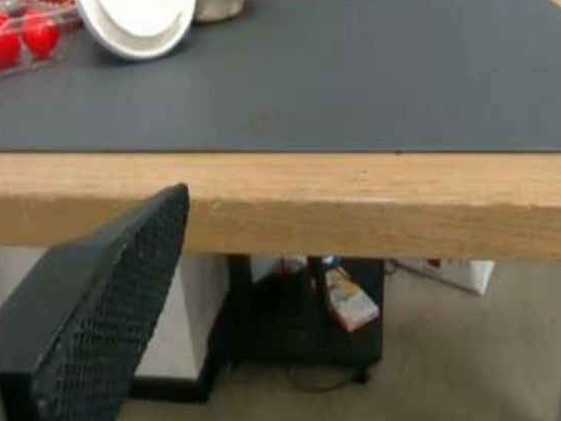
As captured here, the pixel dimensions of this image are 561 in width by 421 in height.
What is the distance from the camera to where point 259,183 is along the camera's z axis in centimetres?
21.6

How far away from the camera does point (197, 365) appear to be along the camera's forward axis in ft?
3.826

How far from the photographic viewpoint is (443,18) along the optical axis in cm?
44.6

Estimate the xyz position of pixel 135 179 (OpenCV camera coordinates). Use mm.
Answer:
(-65, -11, 234)

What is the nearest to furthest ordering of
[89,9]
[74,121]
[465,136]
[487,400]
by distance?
[465,136], [74,121], [89,9], [487,400]

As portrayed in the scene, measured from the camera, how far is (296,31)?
0.439 metres

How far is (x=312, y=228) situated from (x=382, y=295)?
1098mm

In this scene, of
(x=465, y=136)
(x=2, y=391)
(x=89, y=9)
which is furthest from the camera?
(x=89, y=9)

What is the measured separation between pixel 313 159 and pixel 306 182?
1.9cm

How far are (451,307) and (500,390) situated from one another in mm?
253

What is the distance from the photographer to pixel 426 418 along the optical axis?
1.064m

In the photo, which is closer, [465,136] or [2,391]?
[2,391]

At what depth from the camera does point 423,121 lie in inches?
9.99

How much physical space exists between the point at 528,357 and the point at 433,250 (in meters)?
1.136

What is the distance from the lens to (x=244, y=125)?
0.271m

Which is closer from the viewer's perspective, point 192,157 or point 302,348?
point 192,157

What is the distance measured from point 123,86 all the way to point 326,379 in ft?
3.075

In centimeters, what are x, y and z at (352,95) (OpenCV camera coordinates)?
(4.4, -5.2, 29.3)

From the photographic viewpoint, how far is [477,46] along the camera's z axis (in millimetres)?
361

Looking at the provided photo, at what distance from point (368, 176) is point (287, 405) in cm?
99.5

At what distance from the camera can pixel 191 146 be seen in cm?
25.4

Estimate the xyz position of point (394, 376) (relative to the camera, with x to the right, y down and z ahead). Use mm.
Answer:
(272, 298, 1165)

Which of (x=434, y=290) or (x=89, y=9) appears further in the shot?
(x=434, y=290)
